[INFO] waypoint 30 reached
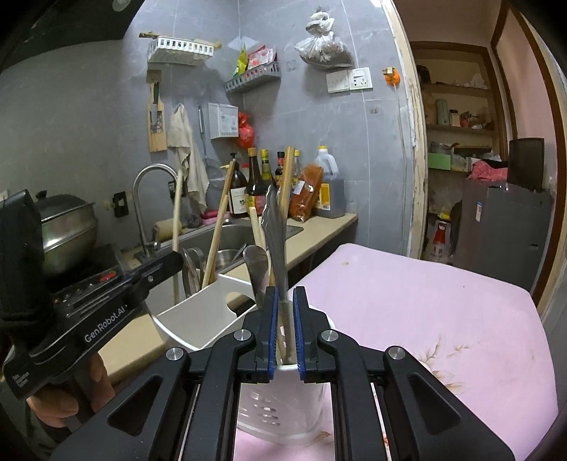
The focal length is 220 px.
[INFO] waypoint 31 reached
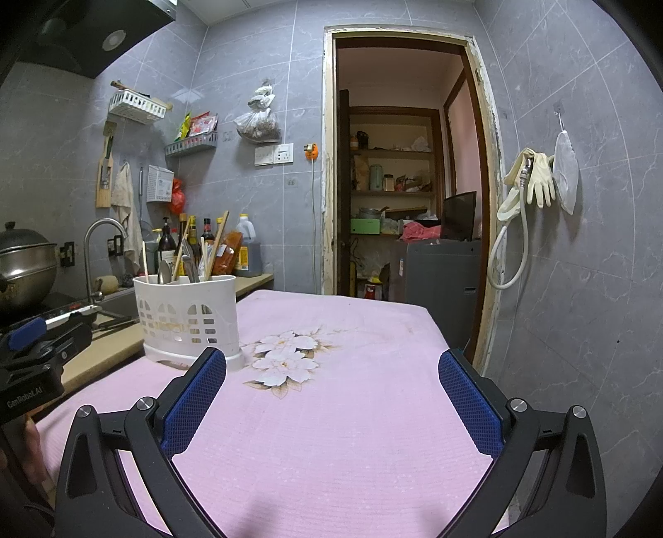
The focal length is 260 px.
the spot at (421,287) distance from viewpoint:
1.338 meters
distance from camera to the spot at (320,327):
0.489 meters
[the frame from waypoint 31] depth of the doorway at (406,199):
2.138 meters
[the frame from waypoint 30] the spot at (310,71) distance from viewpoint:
0.675 meters
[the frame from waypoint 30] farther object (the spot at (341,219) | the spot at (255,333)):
the spot at (341,219)
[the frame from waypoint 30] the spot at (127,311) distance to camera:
0.090 meters
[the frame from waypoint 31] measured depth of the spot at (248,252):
0.953 meters
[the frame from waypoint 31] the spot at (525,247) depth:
0.753 meters
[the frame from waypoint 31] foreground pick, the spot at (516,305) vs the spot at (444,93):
the spot at (516,305)
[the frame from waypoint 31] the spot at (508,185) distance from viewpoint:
0.804 meters
